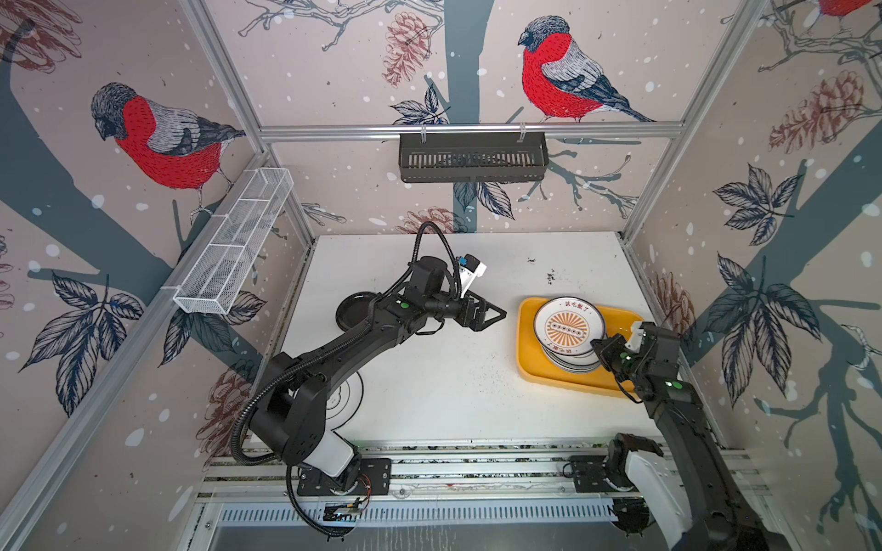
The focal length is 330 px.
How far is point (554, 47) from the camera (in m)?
0.817
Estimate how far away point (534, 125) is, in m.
0.923
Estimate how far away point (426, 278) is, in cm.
63.0
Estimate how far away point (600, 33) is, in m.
0.797
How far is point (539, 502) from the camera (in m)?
0.726
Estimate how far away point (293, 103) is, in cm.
89.7
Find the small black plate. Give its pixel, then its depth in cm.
(347, 307), 102.0 cm
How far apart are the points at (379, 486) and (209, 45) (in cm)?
106.1
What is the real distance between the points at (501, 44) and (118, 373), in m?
1.003
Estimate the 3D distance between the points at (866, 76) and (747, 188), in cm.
25.1
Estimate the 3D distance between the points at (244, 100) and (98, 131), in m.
0.376
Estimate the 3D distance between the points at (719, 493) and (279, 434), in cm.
57.9
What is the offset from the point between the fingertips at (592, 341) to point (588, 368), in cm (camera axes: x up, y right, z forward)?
-7.1, -0.2, 1.7
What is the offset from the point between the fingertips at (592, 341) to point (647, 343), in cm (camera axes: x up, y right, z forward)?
4.1, 2.6, -19.4
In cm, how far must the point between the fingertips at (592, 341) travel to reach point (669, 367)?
22.6
